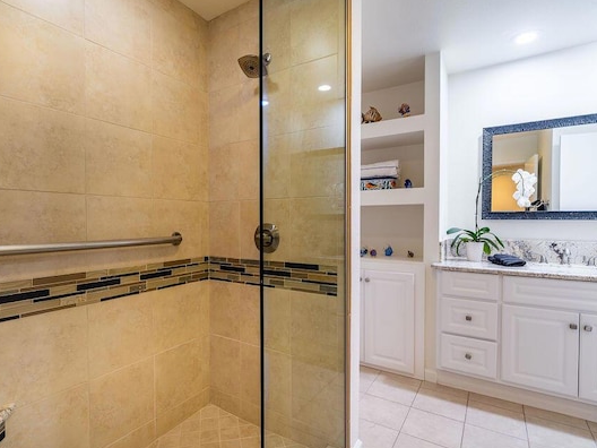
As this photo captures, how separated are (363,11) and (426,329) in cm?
203

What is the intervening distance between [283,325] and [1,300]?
3.13 ft

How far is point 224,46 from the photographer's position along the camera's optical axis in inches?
65.6

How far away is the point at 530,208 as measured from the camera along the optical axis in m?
2.23

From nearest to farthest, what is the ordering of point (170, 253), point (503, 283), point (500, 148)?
1. point (170, 253)
2. point (503, 283)
3. point (500, 148)

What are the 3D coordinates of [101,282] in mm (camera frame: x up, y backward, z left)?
(-249, -1211, 848)

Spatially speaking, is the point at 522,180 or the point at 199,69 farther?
the point at 522,180

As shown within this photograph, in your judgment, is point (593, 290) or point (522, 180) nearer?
point (593, 290)

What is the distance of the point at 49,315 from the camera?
1041 mm

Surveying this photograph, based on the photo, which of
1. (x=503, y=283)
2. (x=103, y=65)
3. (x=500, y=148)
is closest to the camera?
(x=103, y=65)

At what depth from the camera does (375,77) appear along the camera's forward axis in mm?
2451

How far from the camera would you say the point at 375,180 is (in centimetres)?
241

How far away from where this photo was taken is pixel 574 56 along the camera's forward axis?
2.13 meters

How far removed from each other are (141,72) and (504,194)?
2463 millimetres

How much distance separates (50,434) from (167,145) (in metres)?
1.30

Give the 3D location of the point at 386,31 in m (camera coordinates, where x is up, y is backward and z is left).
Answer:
(1.17, -1.87, -0.52)

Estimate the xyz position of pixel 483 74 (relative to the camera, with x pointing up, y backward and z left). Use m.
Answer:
(1.12, -2.36, -1.36)

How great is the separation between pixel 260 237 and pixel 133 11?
1.30 m

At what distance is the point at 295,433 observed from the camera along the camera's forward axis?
1.07 metres

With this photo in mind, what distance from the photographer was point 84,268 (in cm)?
116

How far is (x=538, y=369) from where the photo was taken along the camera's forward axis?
6.01 feet

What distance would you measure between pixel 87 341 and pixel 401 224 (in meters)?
2.27

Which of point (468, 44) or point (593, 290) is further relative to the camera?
point (468, 44)
